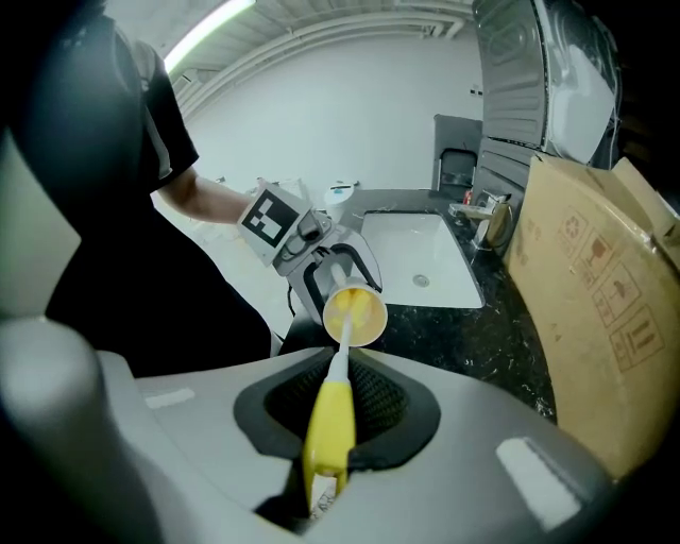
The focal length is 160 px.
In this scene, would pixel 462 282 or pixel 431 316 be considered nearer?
pixel 431 316

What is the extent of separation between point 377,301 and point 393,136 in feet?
7.811

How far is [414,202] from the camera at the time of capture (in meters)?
0.633

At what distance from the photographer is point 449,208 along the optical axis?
0.344m

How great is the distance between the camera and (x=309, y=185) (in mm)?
2389

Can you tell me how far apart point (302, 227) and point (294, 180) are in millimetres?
2598

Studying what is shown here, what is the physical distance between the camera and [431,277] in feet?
1.127

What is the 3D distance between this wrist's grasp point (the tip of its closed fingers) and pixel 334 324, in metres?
0.098

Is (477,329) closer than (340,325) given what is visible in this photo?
No

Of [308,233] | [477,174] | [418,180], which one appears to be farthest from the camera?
[418,180]

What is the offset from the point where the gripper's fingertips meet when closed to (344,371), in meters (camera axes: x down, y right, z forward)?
(0.008, 0.009, -0.021)

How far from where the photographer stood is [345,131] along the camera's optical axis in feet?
5.782

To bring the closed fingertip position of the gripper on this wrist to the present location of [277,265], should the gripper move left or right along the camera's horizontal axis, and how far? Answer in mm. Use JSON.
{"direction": "left", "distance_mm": 81}

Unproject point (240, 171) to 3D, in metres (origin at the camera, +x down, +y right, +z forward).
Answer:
(-1.771, -1.842, 2.359)

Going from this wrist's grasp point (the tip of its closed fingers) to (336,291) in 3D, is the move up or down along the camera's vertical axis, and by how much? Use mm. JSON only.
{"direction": "up", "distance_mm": 25}

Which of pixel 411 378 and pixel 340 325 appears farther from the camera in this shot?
pixel 340 325

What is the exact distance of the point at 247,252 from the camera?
7.321 ft

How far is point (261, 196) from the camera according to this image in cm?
16.5

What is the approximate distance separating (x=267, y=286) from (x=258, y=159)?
2167 mm

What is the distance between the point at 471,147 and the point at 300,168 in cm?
241.5

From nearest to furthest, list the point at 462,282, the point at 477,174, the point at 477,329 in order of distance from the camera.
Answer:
the point at 477,329, the point at 462,282, the point at 477,174

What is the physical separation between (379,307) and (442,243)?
14.53 inches

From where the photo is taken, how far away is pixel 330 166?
7.006 feet

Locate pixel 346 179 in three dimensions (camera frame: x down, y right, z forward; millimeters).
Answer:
(-1351, 71, 2217)

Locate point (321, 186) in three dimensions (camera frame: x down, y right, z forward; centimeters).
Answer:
(-131.2, -33.0, 236.6)

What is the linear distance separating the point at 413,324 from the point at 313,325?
0.597 feet

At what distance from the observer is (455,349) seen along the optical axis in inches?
8.50
